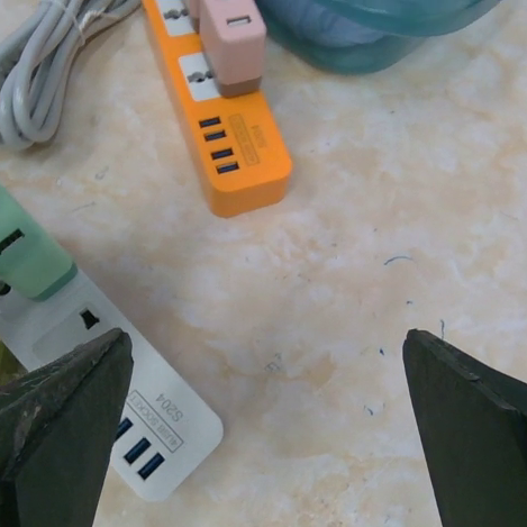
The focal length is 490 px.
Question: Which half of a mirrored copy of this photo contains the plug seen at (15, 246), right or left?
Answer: right

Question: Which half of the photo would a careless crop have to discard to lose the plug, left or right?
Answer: left

